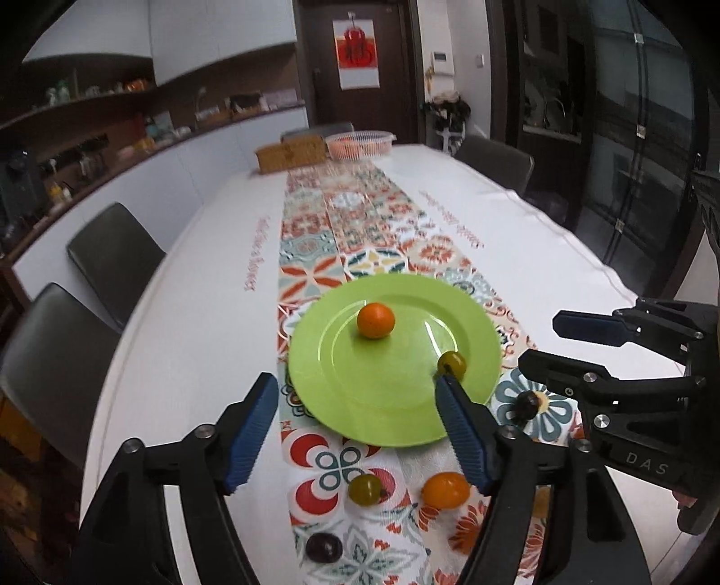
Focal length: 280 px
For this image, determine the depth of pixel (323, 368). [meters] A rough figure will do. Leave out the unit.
0.28
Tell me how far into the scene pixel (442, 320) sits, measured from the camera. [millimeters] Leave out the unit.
313
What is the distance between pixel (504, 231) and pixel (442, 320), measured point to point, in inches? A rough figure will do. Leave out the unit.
11
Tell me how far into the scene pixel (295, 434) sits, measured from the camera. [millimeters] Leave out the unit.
236
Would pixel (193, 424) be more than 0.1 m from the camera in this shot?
yes
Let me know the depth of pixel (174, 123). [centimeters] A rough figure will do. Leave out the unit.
148
